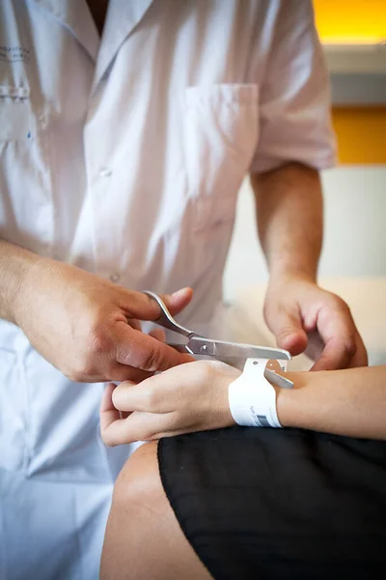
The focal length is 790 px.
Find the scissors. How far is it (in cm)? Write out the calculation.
Position in the image: (221, 346)
Edges: (144, 292), (292, 383)
Size in the image = √((292 - 144)² + (383 - 292)²) = 174 px
Real size ≈ 15.4 cm
Distance = focal length · real size / size in the image = 790 · 15.4 / 174 = 69.9 cm
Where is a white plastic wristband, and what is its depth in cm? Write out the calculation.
Position in the image: (253, 396)
Edges: (249, 359), (257, 426)
Size in the image = √((257 - 249)² + (426 - 359)²) = 67 px
Real size ≈ 5.4 cm
Distance = focal length · real size / size in the image = 790 · 5.4 / 67 = 63.7 cm
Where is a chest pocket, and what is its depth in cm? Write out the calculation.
Position in the image: (217, 148)
Edges: (206, 229), (227, 84)
Size in the image = √((227 - 206)² + (229 - 84)²) = 147 px
Real size ≈ 15.6 cm
Distance = focal length · real size / size in the image = 790 · 15.6 / 147 = 83.8 cm
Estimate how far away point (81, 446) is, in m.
0.84
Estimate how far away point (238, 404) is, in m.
0.63
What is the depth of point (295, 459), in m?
0.60
